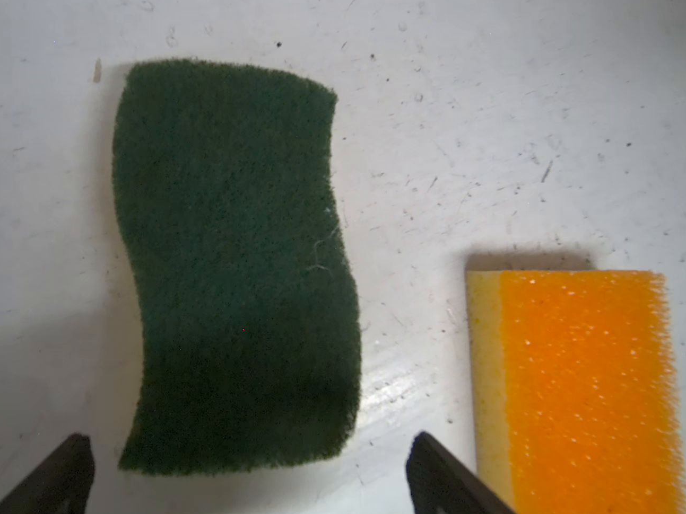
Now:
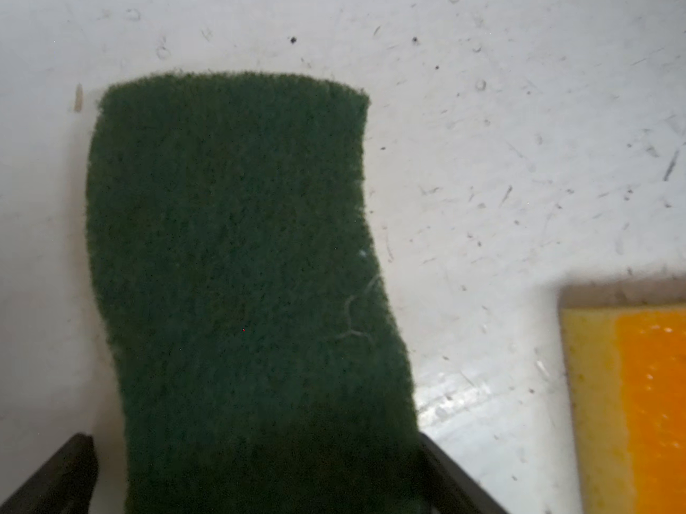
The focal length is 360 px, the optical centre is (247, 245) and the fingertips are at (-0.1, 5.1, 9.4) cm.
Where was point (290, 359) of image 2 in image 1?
[272, 284]
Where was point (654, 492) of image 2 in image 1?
[517, 394]
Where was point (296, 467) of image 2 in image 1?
[273, 362]
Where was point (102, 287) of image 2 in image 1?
[126, 222]
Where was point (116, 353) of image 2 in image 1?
[137, 273]
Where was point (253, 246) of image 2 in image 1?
[248, 197]
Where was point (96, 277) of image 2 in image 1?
[121, 215]
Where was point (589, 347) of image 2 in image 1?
[482, 297]
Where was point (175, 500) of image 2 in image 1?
[181, 384]
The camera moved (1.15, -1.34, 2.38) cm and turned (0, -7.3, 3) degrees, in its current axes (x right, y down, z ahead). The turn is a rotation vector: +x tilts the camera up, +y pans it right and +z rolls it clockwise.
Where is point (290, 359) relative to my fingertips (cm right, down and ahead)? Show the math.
In image 1: (272, 284)
Lens distortion: small
With the camera's turn undone = (272, 284) rotated by (0, 7.3, -3) degrees = (321, 282)
Disparity in y = 282 - 359 = -77 px
Pixels from centre = 282 - 245 = 37 px
Depth = (focal length * move down - pixels from centre * move ahead) / disparity = (360 * (-1.34) - 37 * 2.38) / (-77) = (-482.4 - 88.06) / (-77) = -570.46 / (-77) = 7.4 cm
Right of the camera = (x - centre x) * depth / focal length = (290 - 247) * 7.4 / 360 = 0.9 cm
Down from the camera = (y - centre y) * depth / focal length = (359 - 245) * 7.4 / 360 = 2.3 cm
From the fingertips = (right, down, depth) - fingertips = (0.9, 2.3, 7.4) - (-0.1, 5.1, 9.4) = (1.0, -2.8, -2.0) cm
Would closing now pinch that exact spot? no
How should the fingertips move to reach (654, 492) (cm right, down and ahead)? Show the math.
In image 1: (517, 394)
Lens distortion: small
With the camera's turn undone = (517, 394) rotated by (0, 7.3, -3) degrees = (605, 394)
Disparity in y = 394 - 492 = -98 px
Pixels from centre = 394 - 245 = 149 px
Depth = (focal length * move down - pixels from centre * move ahead) / disparity = (360 * (-1.34) - 149 * 2.38) / (-98) = (-482.4 - 354.62) / (-98) = -837.02 / (-98) = 8.5 cm
Right of the camera: about 9.7 cm
Down from the camera: about 5.5 cm
From the fingertips = (right, down, depth) - fingertips = (9.7, 5.5, 8.5) - (-0.1, 5.1, 9.4) = (9.8, 0.4, -0.9) cm
Would closing now pinch that exact spot? no
